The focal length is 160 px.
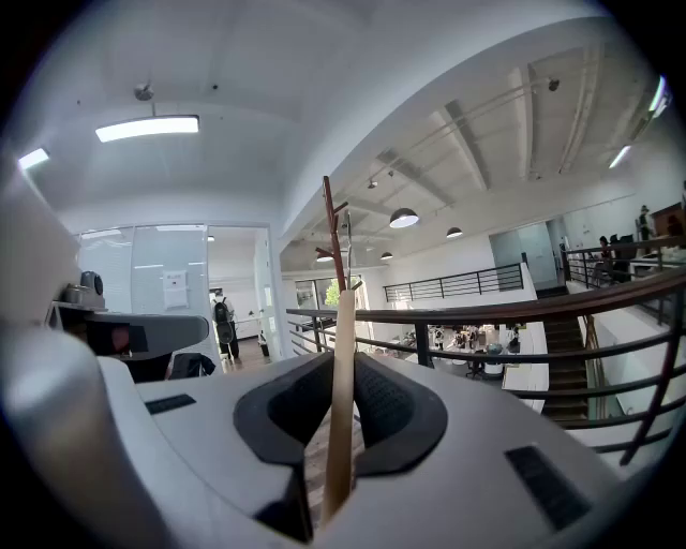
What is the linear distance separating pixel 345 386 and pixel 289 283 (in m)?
6.222

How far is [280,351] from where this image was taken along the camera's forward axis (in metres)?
2.336

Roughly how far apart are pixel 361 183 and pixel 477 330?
18.833ft

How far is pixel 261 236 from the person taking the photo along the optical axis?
8.901 ft

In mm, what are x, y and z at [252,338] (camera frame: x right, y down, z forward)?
(-2731, 1954, 4218)

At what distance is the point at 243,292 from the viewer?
162.63 inches

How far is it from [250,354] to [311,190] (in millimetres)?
3892

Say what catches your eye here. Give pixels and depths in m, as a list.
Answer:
- coat rack [334,231]: 0.709 m

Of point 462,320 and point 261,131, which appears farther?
point 261,131

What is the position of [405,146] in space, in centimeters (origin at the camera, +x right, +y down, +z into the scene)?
(116.1, -240.6, 252.9)

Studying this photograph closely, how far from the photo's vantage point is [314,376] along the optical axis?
78 millimetres

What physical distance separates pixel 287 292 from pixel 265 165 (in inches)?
174.03

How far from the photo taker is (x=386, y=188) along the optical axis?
12.502 feet

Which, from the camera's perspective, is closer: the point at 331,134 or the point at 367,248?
the point at 331,134

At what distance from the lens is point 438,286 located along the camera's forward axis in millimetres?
5707

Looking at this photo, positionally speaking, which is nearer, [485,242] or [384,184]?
[384,184]

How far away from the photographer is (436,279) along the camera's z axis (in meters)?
5.733

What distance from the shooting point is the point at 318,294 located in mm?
6614
